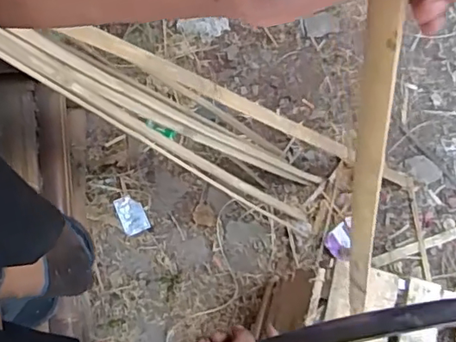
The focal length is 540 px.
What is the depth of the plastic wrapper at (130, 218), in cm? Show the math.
Endpoints: (122, 195), (139, 234)
True size ≈ 9.7 cm
Size in pixels = √((139 - 122)² + (234 - 195)²) = 43 px
Distance = focal length × true size / size in pixels = 540 × 9.7 / 43 = 121.8 cm
